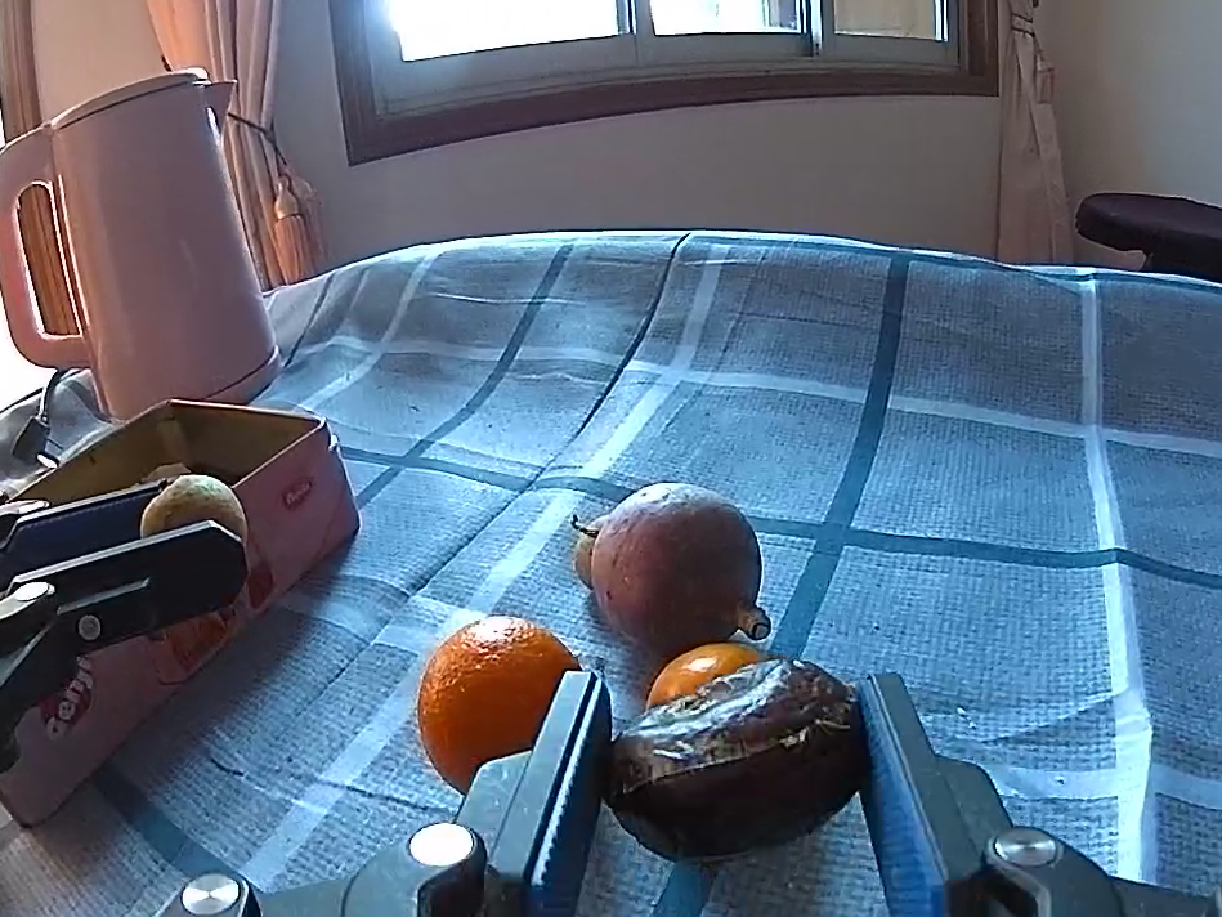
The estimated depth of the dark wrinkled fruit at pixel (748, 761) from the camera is 9.7 centimeters.
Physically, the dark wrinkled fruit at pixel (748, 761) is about 3.6 centimeters in length.
